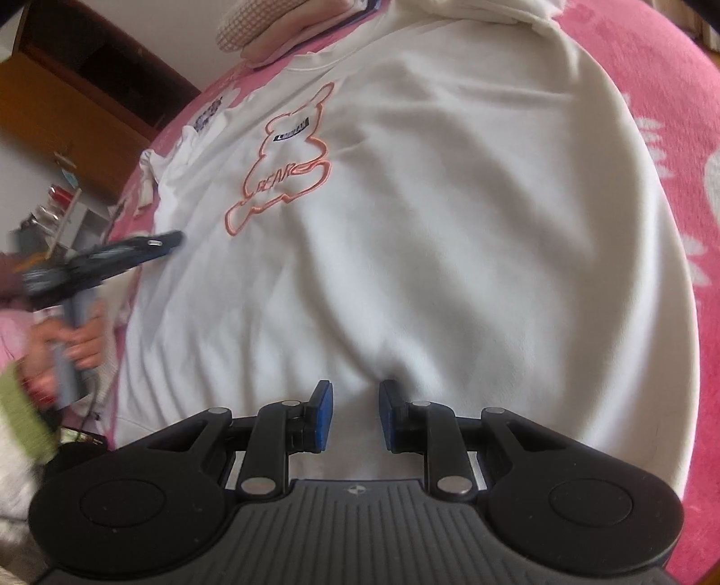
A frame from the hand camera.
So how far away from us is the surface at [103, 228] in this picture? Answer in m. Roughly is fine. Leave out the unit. 1.51
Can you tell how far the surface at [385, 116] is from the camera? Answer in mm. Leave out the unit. 238
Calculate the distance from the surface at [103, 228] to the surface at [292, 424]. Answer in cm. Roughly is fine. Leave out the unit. 212
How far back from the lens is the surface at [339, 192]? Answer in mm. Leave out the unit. 233
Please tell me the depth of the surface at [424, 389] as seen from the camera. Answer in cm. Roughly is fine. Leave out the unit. 15
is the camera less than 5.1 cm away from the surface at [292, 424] no
